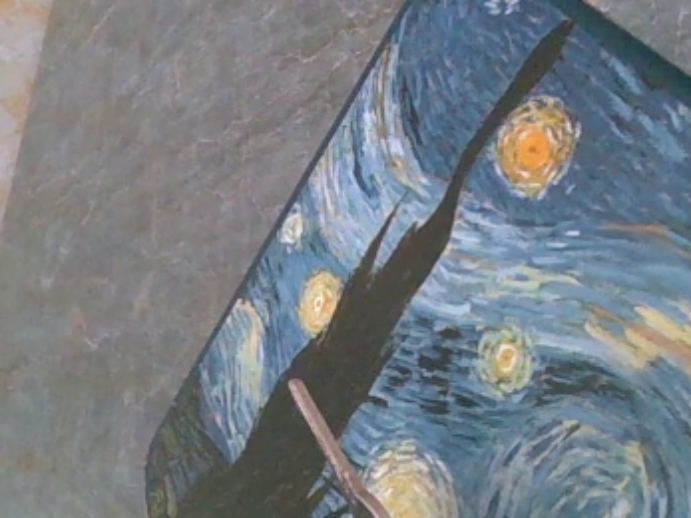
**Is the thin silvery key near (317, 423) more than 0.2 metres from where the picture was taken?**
No.

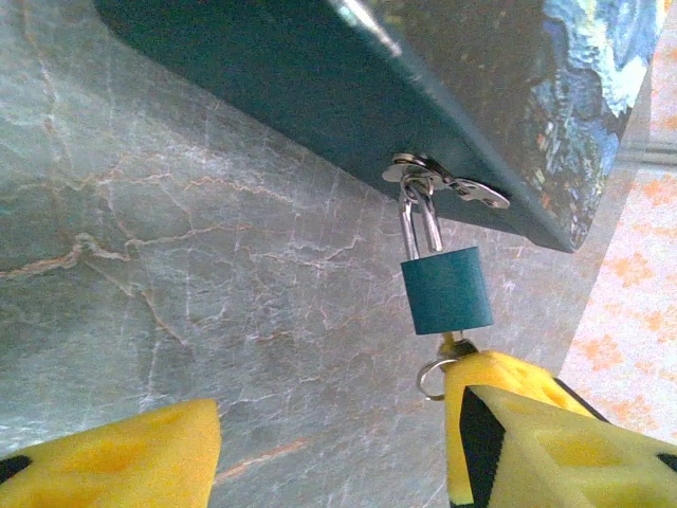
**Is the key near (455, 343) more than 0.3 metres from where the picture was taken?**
No.

